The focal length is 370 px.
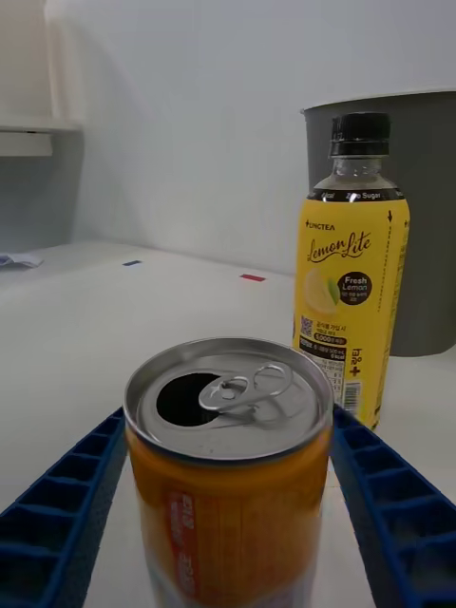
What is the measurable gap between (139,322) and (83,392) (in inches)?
5.68

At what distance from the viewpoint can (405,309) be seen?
34.2 cm

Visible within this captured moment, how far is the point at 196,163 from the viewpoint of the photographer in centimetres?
66.3

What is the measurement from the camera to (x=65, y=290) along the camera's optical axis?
1.886 ft

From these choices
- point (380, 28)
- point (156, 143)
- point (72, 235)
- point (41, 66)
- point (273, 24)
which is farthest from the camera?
point (72, 235)

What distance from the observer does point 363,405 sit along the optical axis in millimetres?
237

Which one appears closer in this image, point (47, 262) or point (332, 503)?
point (332, 503)

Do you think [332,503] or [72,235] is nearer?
[332,503]

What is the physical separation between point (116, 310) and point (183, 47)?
44.9 cm

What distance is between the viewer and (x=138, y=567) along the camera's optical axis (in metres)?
0.18

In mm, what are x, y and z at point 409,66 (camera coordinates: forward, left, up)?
(416, -207, 270)

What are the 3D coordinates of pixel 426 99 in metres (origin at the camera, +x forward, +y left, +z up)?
(0.263, -0.142, 0.147)

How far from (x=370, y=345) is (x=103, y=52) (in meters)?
0.79

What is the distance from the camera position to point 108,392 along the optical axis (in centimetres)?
32.1

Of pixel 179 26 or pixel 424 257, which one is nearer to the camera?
pixel 424 257

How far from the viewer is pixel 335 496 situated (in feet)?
0.72

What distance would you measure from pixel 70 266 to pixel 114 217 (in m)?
0.21

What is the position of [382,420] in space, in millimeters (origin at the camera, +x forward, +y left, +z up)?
(279, -117, -87)

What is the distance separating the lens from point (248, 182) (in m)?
0.61

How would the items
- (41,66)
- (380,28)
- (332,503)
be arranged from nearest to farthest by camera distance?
(332,503) < (380,28) < (41,66)

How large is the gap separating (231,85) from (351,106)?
0.35 meters

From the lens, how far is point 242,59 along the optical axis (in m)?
0.55

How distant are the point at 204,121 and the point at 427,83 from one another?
1.126ft
